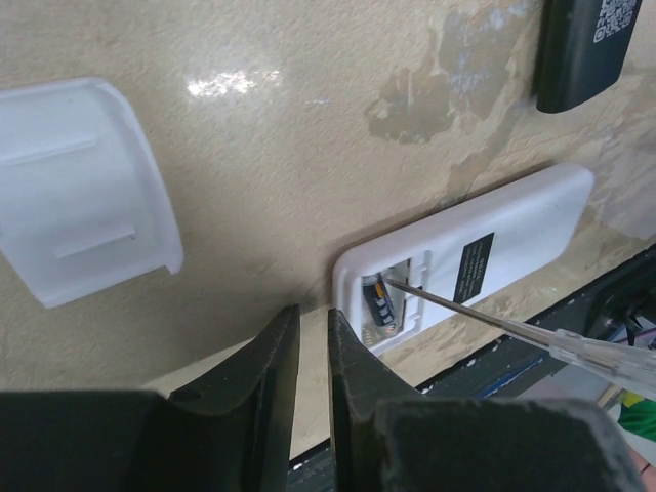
How far from the tips of my gripper is the screwdriver located at (625, 366)? Round it.
Answer:
4 inches
